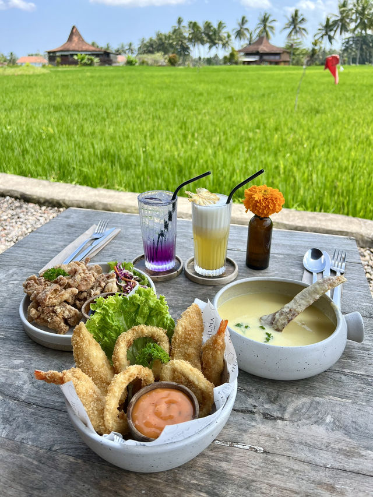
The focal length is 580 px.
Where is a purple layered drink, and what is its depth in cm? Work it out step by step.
Position in the image: (158, 229)
Endpoints: (156, 190), (161, 270)
Size in the image = √((161 − 156)² + (270 − 190)²) = 80 px
Actual size ≈ 13.3 cm
Depth = focal length × actual size / size in the image = 580 × 13.3 / 80 = 96.4 cm
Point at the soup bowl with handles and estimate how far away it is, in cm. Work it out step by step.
Position in the image: (289, 355)
Endpoints: (214, 305), (361, 341)
Size in the image = √((361 − 214)² + (341 − 305)²) = 151 px
Actual size ≈ 18.2 cm
Depth = focal length × actual size / size in the image = 580 × 18.2 / 151 = 69.9 cm
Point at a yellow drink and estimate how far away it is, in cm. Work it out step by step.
Position in the image: (211, 236)
Endpoints: (208, 275), (216, 194)
Size in the image = √((216 − 208)² + (275 − 194)²) = 81 px
Actual size ≈ 13.3 cm
Depth = focal length × actual size / size in the image = 580 × 13.3 / 81 = 95.2 cm
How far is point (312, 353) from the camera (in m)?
0.68
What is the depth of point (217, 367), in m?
0.65
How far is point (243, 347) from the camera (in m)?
0.69
